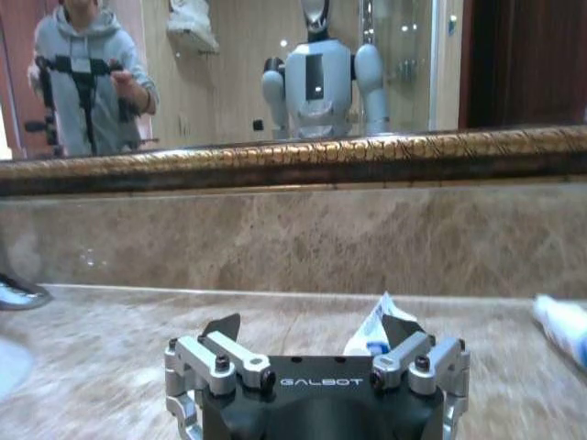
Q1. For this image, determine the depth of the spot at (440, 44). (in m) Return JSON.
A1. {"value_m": 1.90}

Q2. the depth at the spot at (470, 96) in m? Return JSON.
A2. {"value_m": 1.42}

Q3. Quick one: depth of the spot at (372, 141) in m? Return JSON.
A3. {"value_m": 0.41}

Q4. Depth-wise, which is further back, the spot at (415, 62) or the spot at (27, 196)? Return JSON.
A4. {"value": "spot at (415, 62)"}

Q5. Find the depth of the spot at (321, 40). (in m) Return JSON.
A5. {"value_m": 1.24}

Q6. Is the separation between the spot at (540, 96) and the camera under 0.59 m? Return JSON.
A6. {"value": false}

